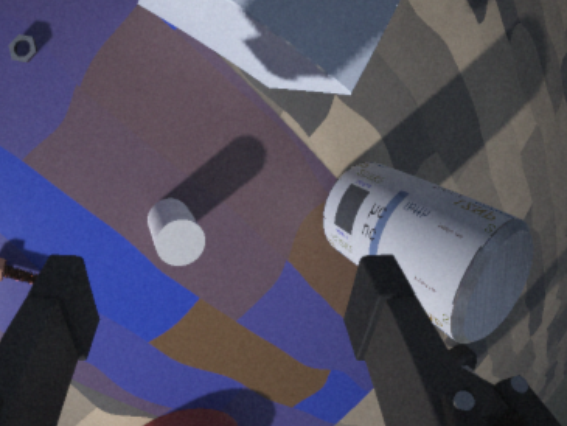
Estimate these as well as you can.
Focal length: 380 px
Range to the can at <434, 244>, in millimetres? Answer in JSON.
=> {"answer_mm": 166}
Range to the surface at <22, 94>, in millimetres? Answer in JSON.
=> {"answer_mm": 147}
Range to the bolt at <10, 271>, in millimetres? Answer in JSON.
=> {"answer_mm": 164}
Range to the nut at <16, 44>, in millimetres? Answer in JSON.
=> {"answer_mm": 134}
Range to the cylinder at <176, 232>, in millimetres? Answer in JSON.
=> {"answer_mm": 173}
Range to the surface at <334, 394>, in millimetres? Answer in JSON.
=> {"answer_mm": 332}
